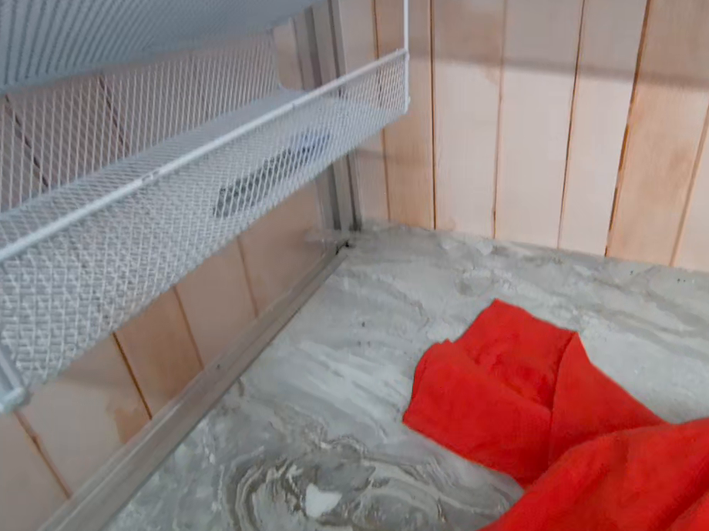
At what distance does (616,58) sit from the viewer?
409 mm

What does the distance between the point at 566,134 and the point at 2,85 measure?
1.280ft

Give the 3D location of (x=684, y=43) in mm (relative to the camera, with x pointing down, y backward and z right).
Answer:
(-172, -379, 269)

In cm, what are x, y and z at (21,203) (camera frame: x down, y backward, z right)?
(-2.8, -31.5, -16.0)

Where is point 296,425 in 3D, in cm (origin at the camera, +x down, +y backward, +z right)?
(9.6, -34.8, -3.3)

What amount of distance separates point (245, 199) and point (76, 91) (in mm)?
110

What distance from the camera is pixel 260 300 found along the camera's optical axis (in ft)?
1.704

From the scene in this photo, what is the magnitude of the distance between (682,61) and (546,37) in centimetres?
11.6

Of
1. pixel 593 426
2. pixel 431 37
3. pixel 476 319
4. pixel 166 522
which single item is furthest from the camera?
pixel 431 37

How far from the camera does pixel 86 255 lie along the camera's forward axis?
0.225 m

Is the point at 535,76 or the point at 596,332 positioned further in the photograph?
the point at 535,76

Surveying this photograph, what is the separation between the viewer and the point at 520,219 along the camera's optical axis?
514 millimetres

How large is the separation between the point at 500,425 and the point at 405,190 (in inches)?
12.34

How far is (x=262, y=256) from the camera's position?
513 millimetres

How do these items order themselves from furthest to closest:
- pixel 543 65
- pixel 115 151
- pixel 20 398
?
pixel 543 65 → pixel 115 151 → pixel 20 398

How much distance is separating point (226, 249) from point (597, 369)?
1.037 feet

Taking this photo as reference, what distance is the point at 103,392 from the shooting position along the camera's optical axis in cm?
40.1

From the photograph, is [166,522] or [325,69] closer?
[166,522]

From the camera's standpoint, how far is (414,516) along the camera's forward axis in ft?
0.915

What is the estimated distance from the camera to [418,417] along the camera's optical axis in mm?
324

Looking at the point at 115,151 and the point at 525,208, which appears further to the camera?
the point at 525,208

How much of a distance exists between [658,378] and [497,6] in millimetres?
321

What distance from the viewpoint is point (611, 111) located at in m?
0.428
